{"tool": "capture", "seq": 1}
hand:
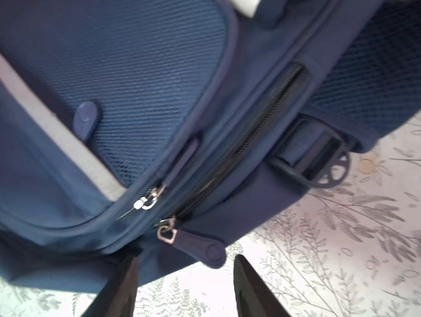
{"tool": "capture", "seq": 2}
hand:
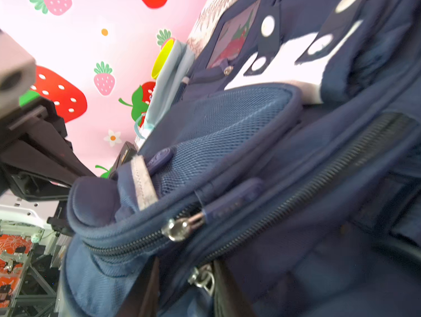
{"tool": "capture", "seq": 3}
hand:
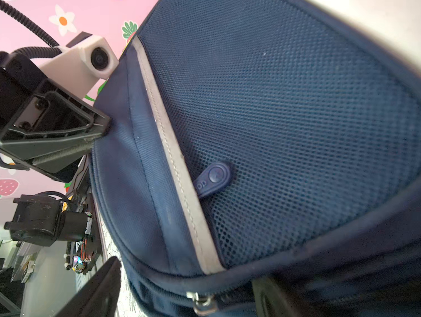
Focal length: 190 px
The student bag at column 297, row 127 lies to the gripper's right.
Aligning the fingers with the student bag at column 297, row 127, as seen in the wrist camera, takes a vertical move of 6.4 cm up.
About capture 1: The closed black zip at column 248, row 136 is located 6.8 cm from the end effector's fingertips.
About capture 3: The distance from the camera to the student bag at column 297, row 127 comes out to 7.6 cm.
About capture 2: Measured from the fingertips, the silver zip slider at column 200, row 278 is 1.2 cm away.
